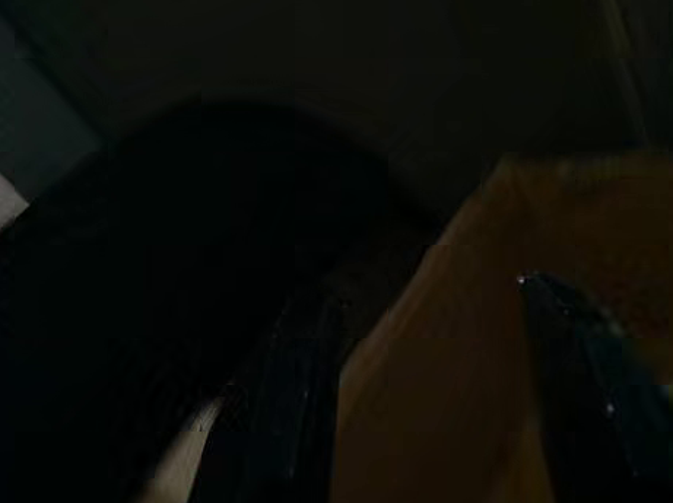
Input: Pixel (422,306) — depth? Tell me briefly.
Output: 37.7 cm.
Input: Depth to pixel (193,171), please. Tell me briefly.
Output: 45.7 cm from the camera.
Input: Identify the one closer to the camera: pixel (302,384) or pixel (9,67). Tell me briefly.
Output: Looks like pixel (302,384).
